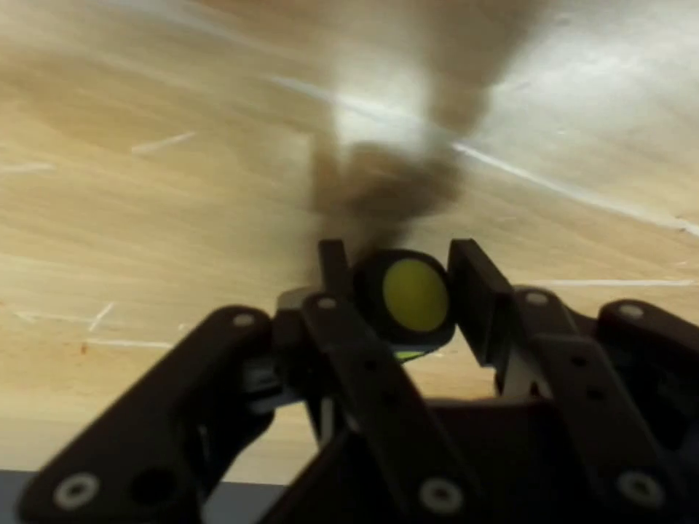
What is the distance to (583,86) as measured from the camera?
0.427ft

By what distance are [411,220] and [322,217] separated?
1.09 inches

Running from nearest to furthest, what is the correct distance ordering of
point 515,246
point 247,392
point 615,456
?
point 615,456
point 247,392
point 515,246

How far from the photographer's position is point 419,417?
0.082m

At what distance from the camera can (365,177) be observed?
0.148 meters

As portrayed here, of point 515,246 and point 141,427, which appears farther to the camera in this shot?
point 515,246

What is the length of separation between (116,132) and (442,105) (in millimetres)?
80

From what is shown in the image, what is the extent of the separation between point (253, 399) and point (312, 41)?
7.8 cm

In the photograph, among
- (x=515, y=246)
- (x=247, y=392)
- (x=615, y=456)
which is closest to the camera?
(x=615, y=456)

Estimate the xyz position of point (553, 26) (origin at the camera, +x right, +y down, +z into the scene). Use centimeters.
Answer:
(4.3, -5.0, 11.6)

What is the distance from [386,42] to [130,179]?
7.6 centimetres

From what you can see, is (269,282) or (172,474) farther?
(269,282)

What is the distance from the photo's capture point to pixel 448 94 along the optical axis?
0.128 metres

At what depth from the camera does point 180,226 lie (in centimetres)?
15.9

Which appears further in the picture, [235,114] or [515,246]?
[515,246]

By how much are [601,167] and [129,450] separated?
13.9 centimetres

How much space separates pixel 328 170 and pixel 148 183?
49 millimetres

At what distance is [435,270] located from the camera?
0.160 meters

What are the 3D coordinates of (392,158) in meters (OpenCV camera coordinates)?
(0.011, -0.028, 0.144)

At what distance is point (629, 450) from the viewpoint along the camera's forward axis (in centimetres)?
7.7

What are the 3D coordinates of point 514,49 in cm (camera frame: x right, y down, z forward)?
(3.6, -4.7, 12.0)

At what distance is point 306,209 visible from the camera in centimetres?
15.7

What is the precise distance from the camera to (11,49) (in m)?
0.109
